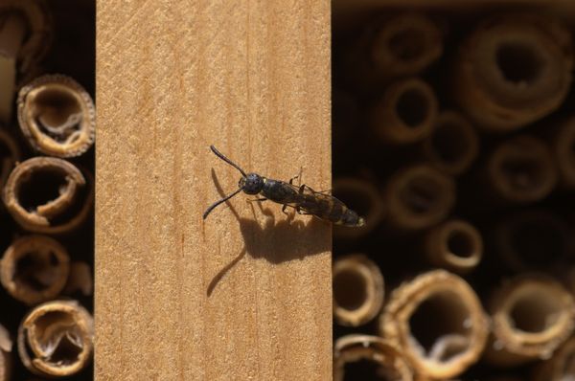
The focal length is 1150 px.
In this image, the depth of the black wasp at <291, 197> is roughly 3 inches.
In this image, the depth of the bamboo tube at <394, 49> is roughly 4 inches.
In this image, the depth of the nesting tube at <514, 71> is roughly 4 inches.
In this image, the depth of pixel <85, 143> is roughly 4 inches.
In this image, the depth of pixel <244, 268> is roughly 3 inches.
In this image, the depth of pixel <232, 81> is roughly 3 inches.
